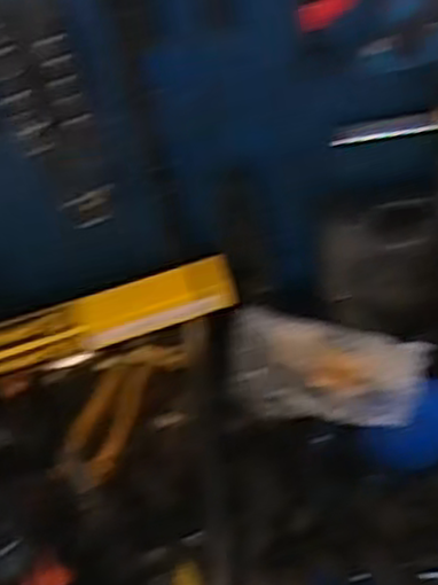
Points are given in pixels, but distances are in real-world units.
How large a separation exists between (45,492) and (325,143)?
0.417 m

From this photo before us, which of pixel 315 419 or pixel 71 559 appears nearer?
pixel 71 559

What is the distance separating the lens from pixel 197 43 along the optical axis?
2.549 ft

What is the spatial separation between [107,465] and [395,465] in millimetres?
278

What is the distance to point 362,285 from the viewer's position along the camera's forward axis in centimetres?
89.4

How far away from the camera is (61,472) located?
2.541 feet

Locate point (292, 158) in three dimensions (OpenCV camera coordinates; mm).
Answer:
(75, -134, 840)

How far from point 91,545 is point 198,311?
11.16 inches

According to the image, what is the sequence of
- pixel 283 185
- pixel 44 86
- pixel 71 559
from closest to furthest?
pixel 71 559, pixel 44 86, pixel 283 185

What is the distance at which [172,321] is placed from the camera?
894 millimetres

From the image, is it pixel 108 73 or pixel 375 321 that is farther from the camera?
pixel 375 321

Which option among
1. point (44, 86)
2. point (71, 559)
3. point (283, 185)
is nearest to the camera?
point (71, 559)

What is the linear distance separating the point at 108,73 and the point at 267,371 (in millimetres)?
326

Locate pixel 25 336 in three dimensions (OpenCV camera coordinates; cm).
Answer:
(-19.4, 4.5, 88.6)

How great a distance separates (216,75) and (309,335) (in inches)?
10.98

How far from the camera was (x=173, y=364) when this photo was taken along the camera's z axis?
894 millimetres

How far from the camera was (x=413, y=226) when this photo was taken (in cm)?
85.0

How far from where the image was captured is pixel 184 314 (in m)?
0.891

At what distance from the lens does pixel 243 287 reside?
924 millimetres

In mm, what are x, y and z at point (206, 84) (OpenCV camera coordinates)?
(-10, -196, 802)

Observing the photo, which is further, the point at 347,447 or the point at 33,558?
the point at 347,447

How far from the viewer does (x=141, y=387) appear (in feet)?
2.689

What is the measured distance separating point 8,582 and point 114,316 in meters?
0.288
